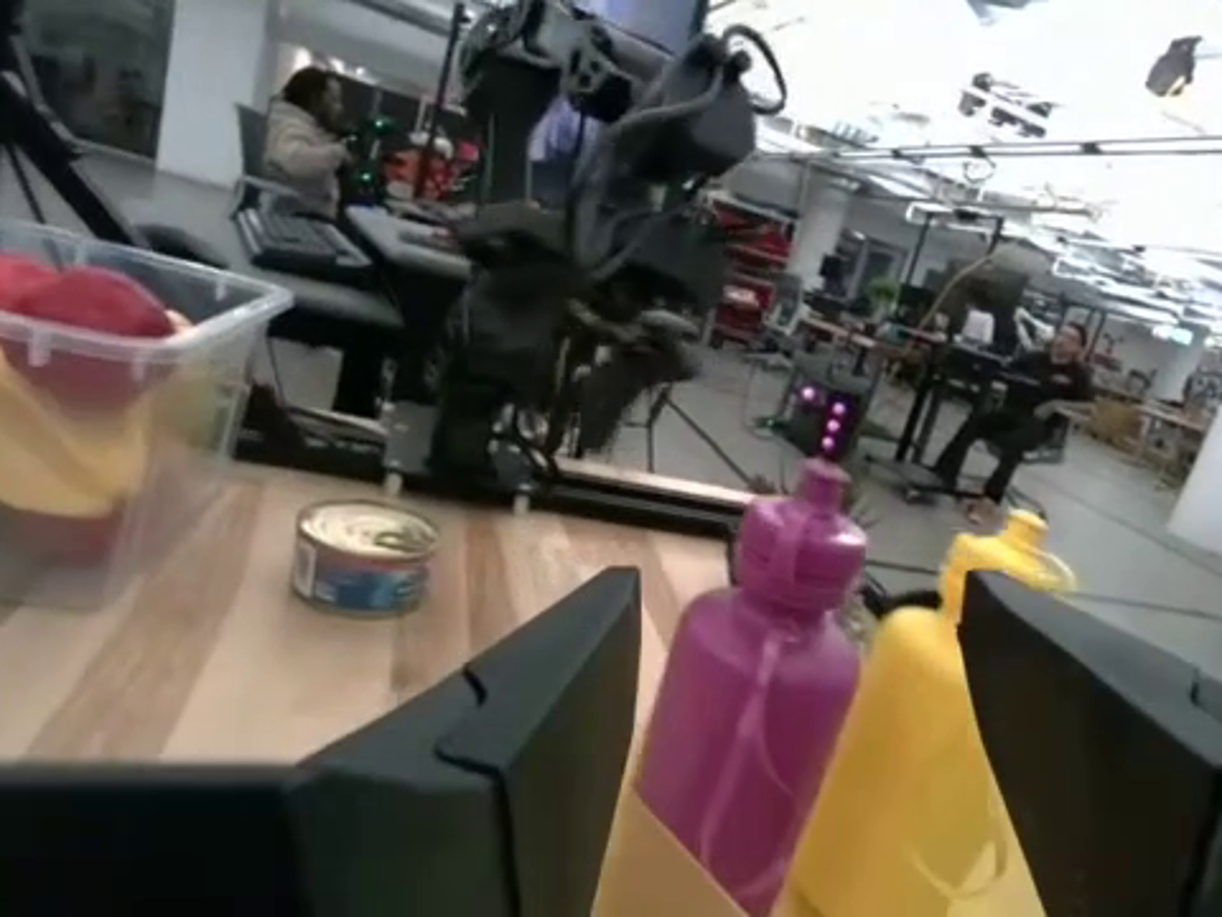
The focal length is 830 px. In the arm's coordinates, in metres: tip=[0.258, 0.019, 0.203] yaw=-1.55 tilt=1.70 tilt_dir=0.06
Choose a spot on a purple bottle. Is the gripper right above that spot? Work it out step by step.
Purple bottle: pixel (759, 683)
Going straight down, the gripper lands: below the picture
Gap right in the picture ≈ 0.026 m
Gap up in the picture ≈ 0.161 m
Picture right, in the arm's axes = (cos(yaw), sin(yaw)) = (cos(-1.55), sin(-1.55)) = (0.021, -1.000)
Picture up, in the arm's axes = (-sin(yaw), cos(yaw)) = (1.000, 0.021)
Move = gap right · picture right + gap up · picture up = 0.026 · (0.021, -1.000) + 0.161 · (1.000, 0.021) = (0.162, -0.023) m
New position = tip + move = (0.258, 0.019) + (0.162, -0.023) = (0.420, -0.004) m
Length of the move = √(0.162² + (-0.023)²) = 0.164 m
Lined up (within 0.02 m)? 0.164 ≥ 0.02, so no
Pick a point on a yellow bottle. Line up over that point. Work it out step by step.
Yellow bottle: pixel (907, 852)
Going straight down, the gripper lands: below the picture
Gap right in the picture ≈ 0.111 m
Gap up in the picture ≈ 0.193 m
Picture right, in the arm's axes = (cos(yaw), sin(yaw)) = (cos(-1.55), sin(-1.55)) = (0.021, -1.000)
Picture up, in the arm's axes = (-sin(yaw), cos(yaw)) = (1.000, 0.021)
Move = gap right · picture right + gap up · picture up = 0.111 · (0.021, -1.000) + 0.193 · (1.000, 0.021) = (0.195, -0.107) m
New position = tip + move = (0.258, 0.019) + (0.195, -0.107) = (0.453, -0.088) m
Length of the move = √(0.195² + (-0.107)²) = 0.222 m
Lined up before the move (within 0.02 m)? 0.222 ≥ 0.02, so no
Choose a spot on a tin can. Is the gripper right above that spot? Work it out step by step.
Tin can: pixel (362, 543)
Going straight down, the gripper lands: below the picture
Gap right in the picture ≈ -0.190 m
Gap up in the picture ≈ 0.370 m
Picture right, in the arm's axes = (cos(yaw), sin(yaw)) = (cos(-1.55), sin(-1.55)) = (0.021, -1.000)
Picture up, in the arm's axes = (-sin(yaw), cos(yaw)) = (1.000, 0.021)
Move = gap right · picture right + gap up · picture up = -0.190 · (0.021, -1.000) + 0.370 · (1.000, 0.021) = (0.366, 0.198) m
New position = tip + move = (0.258, 0.019) + (0.366, 0.198) = (0.624, 0.217) m
Length of the move = √(0.366² + 0.198²) = 0.416 m
Lined up (within 0.02 m)? 0.416 ≥ 0.02, so no
